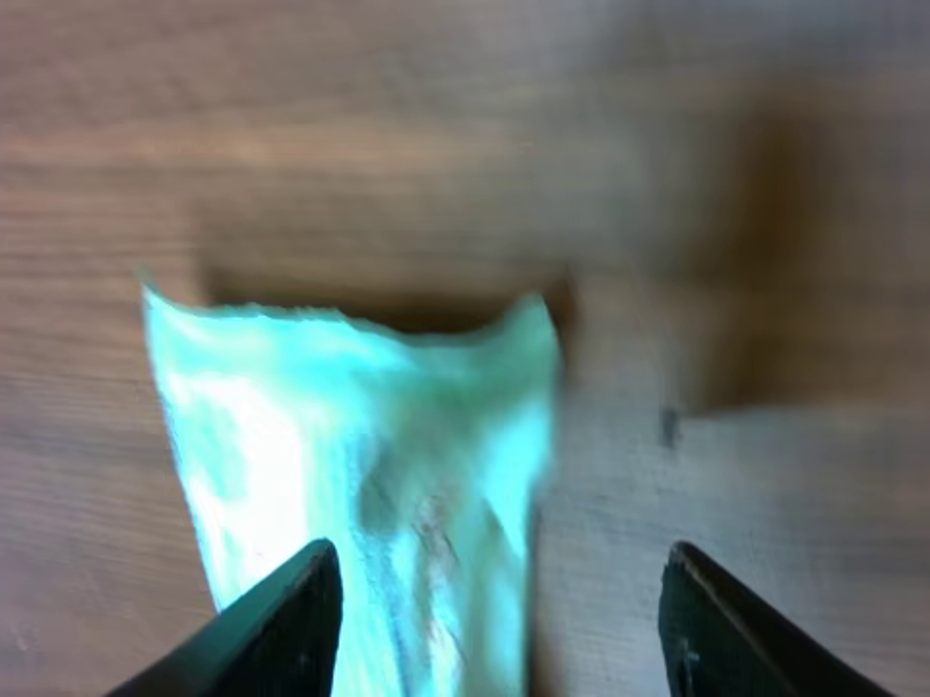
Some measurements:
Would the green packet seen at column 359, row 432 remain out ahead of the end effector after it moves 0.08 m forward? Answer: no
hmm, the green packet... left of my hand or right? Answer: Left.
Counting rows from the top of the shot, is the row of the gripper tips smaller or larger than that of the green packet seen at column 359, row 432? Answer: Larger.
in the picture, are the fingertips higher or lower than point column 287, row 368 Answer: Lower.
